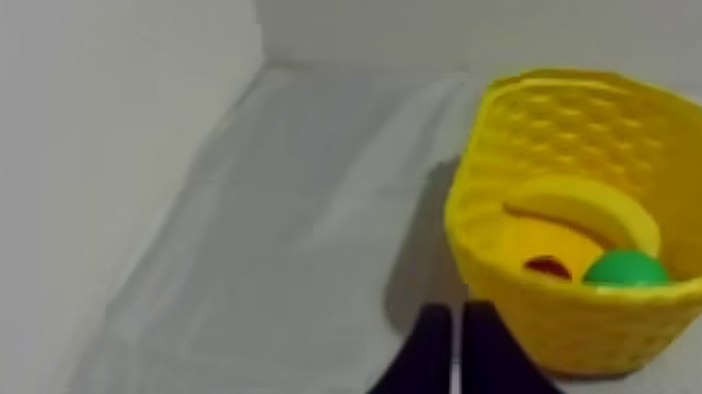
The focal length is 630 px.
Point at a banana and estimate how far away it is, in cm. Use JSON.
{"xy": [569, 200], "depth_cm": 51.0}
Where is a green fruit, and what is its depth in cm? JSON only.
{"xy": [626, 269], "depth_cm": 40.7}
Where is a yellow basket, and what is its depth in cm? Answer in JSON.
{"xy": [595, 125], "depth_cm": 51.8}
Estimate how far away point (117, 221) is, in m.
0.48
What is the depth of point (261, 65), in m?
0.73
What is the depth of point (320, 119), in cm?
65.6
